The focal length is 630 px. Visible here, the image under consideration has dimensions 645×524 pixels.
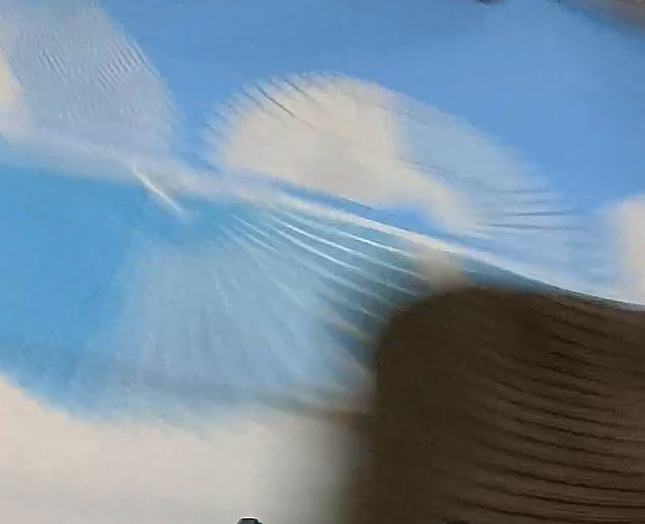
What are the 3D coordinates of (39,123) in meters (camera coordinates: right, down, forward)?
(-0.169, -0.090, 0.349)

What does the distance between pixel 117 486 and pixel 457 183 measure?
0.30 m

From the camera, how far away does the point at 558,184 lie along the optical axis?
0.48m

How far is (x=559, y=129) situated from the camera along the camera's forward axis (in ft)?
1.77

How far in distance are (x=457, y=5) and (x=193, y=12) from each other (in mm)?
315

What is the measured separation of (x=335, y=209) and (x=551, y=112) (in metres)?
0.30

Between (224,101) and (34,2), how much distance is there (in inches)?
7.68

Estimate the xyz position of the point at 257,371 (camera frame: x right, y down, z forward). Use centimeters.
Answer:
(-3.0, 5.0, 28.5)

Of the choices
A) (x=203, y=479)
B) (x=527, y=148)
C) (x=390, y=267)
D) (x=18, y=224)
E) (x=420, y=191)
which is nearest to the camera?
(x=203, y=479)

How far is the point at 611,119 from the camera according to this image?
60.0 centimetres

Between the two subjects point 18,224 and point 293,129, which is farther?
point 293,129

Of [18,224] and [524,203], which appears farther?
[524,203]

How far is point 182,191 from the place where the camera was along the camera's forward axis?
0.34 m

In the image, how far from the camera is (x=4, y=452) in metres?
0.22

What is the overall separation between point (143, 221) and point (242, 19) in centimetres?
24.5

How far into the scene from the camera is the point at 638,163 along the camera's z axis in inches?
22.00

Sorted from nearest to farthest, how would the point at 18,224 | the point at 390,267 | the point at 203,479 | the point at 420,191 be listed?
1. the point at 203,479
2. the point at 18,224
3. the point at 390,267
4. the point at 420,191

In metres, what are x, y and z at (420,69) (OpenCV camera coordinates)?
(0.081, -0.168, 0.521)

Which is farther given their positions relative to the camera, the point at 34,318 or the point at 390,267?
the point at 390,267

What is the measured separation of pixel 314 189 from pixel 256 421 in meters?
0.16

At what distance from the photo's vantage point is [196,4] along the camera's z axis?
48.6cm

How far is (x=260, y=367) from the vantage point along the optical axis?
0.29 m

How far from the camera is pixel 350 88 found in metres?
0.47
